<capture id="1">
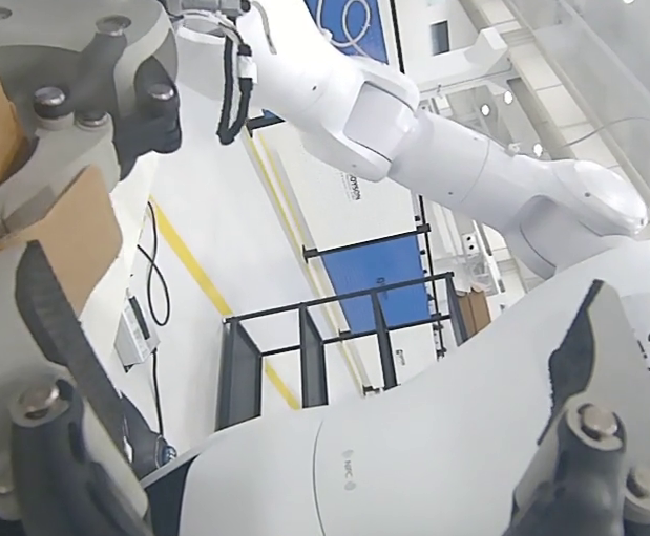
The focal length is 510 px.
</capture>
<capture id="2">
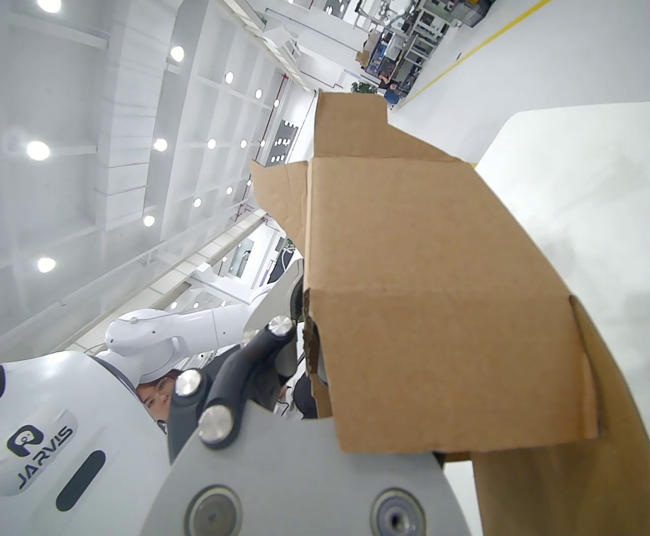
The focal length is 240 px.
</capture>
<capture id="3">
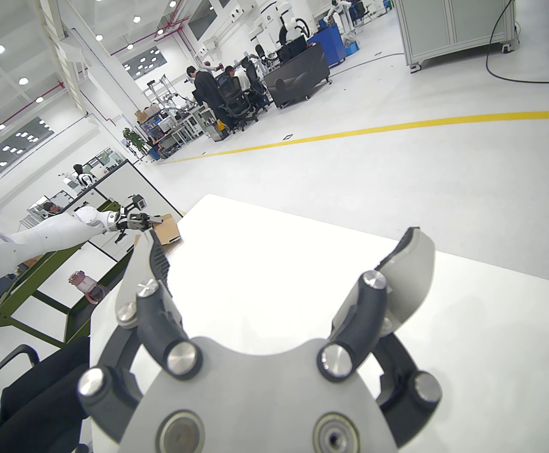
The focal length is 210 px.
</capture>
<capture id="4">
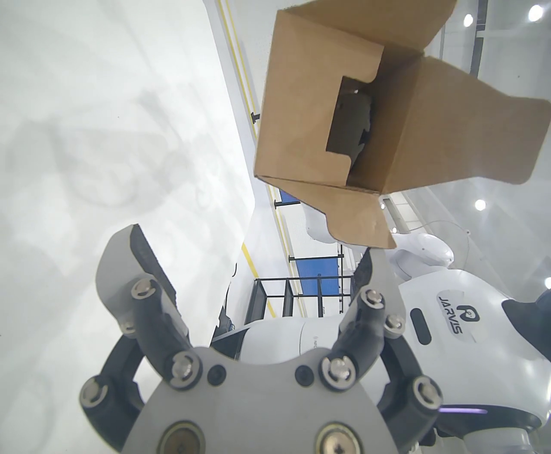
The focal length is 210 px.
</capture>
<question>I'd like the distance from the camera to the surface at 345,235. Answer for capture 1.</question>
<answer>About 4.12m.</answer>
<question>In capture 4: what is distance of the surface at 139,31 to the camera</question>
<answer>About 0.27m.</answer>
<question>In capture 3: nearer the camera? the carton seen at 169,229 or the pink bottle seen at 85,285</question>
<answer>The carton.</answer>
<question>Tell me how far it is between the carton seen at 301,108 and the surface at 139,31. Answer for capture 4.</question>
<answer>About 0.34m.</answer>
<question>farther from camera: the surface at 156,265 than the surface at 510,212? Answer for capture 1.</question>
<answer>Yes.</answer>
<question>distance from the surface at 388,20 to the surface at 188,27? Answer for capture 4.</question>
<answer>About 0.50m.</answer>
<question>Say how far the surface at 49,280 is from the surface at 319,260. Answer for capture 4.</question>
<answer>About 3.99m.</answer>
